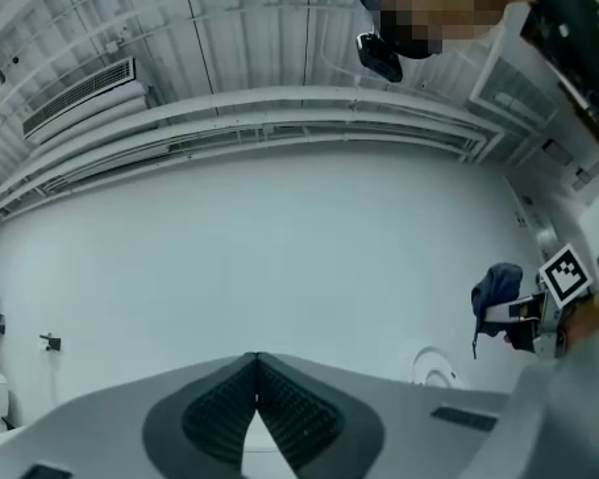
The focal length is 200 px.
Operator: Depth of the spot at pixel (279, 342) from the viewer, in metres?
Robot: 0.937m
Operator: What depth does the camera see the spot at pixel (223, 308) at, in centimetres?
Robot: 96.6cm
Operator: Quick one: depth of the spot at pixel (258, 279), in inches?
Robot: 42.1in
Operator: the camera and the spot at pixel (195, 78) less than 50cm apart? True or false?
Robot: False
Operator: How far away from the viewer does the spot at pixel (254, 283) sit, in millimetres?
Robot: 1055mm
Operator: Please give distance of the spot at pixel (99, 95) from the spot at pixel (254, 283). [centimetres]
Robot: 163.6cm
